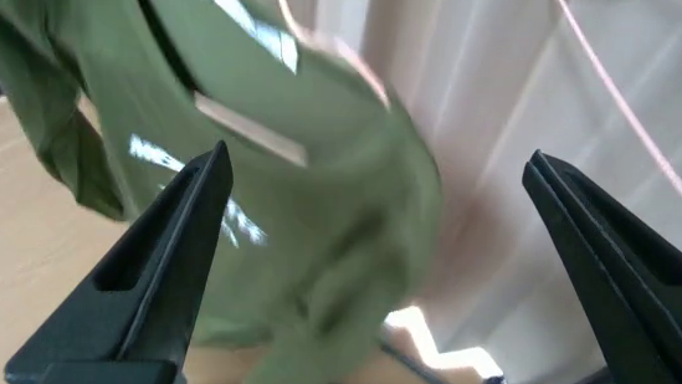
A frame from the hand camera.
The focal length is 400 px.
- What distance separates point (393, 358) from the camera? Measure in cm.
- Its depth is about 103.4 cm.
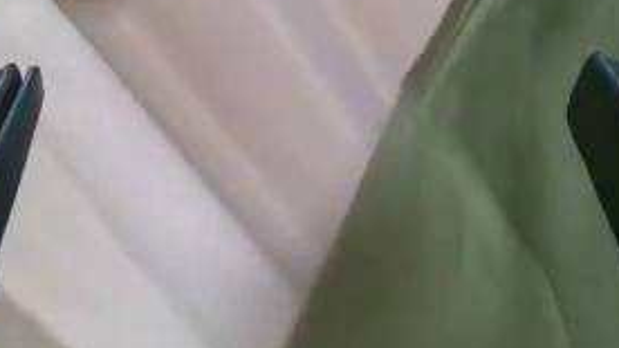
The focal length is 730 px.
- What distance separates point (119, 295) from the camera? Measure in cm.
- Its depth is about 59.7 cm.
